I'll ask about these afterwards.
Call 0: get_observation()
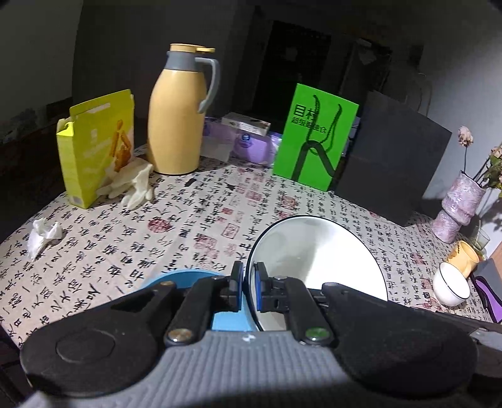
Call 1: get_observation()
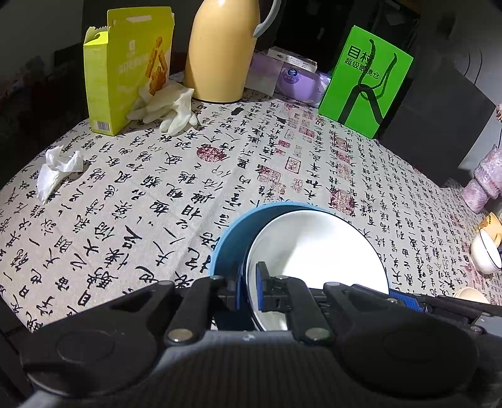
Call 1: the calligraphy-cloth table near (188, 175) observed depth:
30.0cm
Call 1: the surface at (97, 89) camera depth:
25.5cm
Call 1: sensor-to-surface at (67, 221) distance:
20.7cm
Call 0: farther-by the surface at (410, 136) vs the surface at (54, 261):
24.2cm
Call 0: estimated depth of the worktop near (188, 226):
42.2cm
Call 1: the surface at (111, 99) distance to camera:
27.4cm
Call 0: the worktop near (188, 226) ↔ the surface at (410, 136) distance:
61.0cm
